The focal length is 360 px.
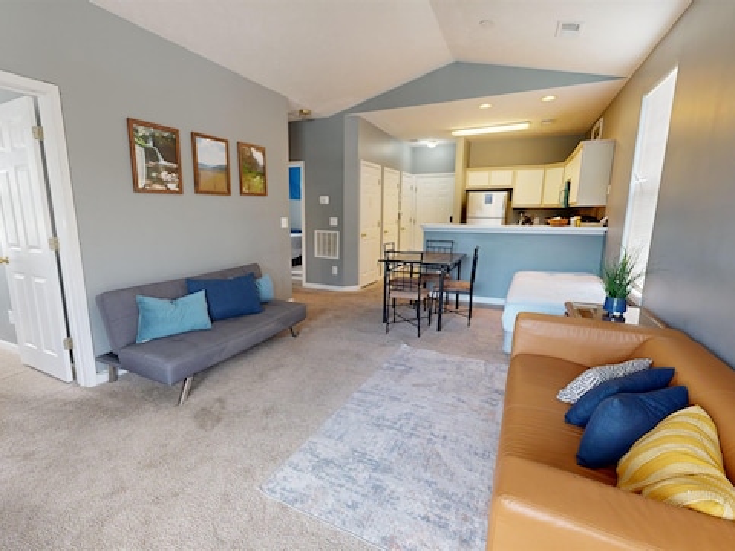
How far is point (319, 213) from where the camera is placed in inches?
228

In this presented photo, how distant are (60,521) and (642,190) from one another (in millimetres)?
4332

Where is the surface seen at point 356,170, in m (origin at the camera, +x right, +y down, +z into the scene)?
(-0.21, -1.58, 5.50)

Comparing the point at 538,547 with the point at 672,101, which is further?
the point at 672,101

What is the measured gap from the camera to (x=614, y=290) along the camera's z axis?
2.53m

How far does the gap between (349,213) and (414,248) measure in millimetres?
3010

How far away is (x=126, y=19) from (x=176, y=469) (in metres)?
3.15

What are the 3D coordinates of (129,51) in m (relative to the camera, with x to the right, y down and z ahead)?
(-1.84, -1.72, 2.67)

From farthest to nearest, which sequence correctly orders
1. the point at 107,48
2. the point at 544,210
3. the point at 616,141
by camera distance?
the point at 544,210 > the point at 616,141 > the point at 107,48

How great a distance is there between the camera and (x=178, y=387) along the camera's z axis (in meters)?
2.60

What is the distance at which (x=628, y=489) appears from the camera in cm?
109

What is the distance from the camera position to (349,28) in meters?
3.40

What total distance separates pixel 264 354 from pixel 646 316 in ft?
9.55

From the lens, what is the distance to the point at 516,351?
2.30 metres

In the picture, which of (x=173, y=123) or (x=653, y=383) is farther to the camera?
(x=173, y=123)

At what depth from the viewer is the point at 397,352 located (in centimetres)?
338

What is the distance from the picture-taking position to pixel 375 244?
645 cm

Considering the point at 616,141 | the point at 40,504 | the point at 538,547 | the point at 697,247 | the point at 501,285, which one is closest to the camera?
the point at 538,547

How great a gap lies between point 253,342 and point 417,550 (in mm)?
1935

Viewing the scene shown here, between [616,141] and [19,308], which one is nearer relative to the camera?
[19,308]

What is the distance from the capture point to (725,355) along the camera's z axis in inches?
64.9

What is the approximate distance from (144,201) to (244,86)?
5.63 feet

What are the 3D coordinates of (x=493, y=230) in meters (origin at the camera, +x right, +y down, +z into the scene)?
(1.64, -0.60, 4.98)
